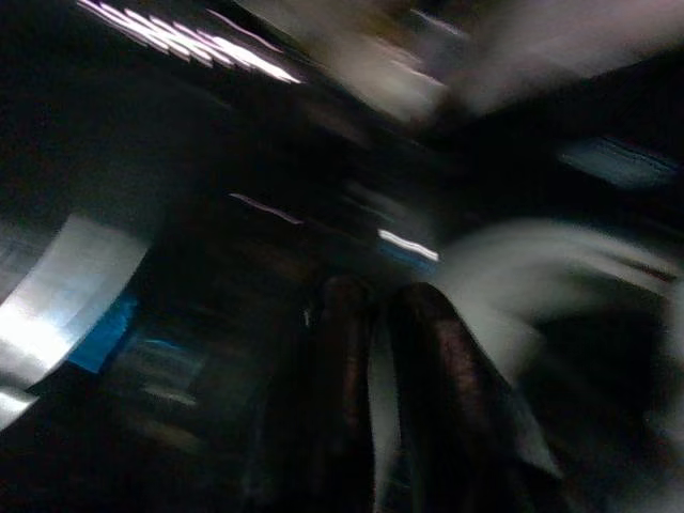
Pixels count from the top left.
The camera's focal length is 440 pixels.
Prompt: What's the z-distance of the point at 491,372 from the camera?
Response: 66 millimeters

Prompt: How far do you reckon the point at 393,331 is from the point at 412,298?
Response: 8 millimeters

Prompt: So how far away from us is the point at 393,331 in this picture?
Response: 86 millimeters

Prompt: What's the distance to the point at 347,284 from the camera position?
Response: 89 millimeters

Prompt: Between the point at 412,298 and the point at 456,358, which is nearer the lens?
Response: the point at 456,358

Prompt: What distance separates the point at 436,384 from the camera?
Response: 66 millimeters

